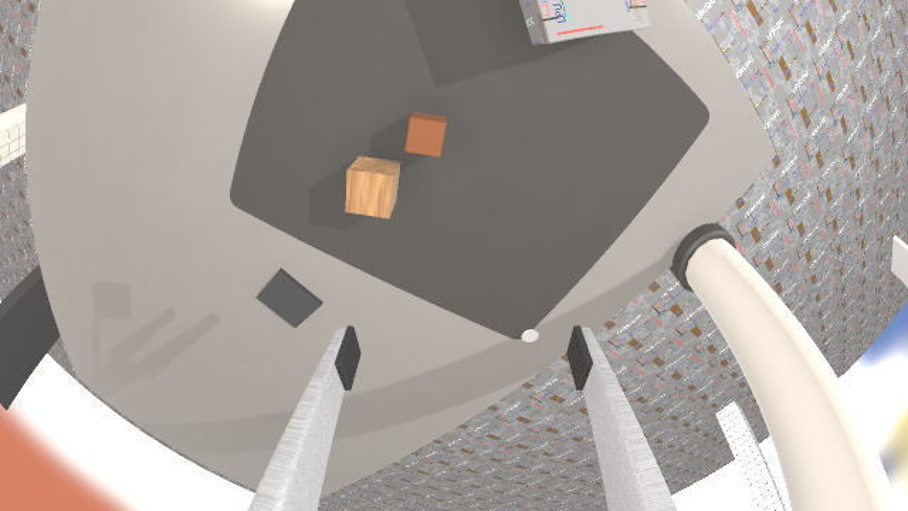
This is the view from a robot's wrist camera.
Laterally, the block near [426, 134] lies away from the gripper tips by 3.0 cm left.
The left-right offset of the cube near [372, 186] with respect to the end effector is 7.5 cm left.
The remaining forward travel before the fingers are even with the cube near [372, 186] is 19.2 cm.
In the left-right direction, the coin is displaced from the claw by 8.8 cm right.
Laterally, point [414, 355] lies away from the gripper tips by 6.0 cm left.
Between the tile near [288, 298] and point [515, 3], the end effector is closest to point [515, 3].
The lateral correction needed for point [552, 121] is to the right.
